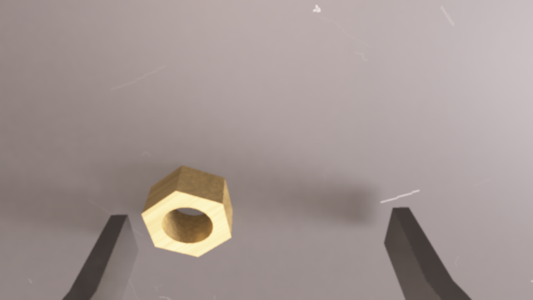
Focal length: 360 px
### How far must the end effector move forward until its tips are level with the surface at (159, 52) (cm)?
That'd be 0.7 centimeters.

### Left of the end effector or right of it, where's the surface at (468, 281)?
Should be right.

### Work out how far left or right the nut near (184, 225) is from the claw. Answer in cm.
It's 2.7 centimeters left.

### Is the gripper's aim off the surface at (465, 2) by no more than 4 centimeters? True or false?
False.

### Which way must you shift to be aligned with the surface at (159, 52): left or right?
Left, that's it.

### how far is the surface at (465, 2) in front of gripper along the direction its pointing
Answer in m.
Around 0.008 meters forward.

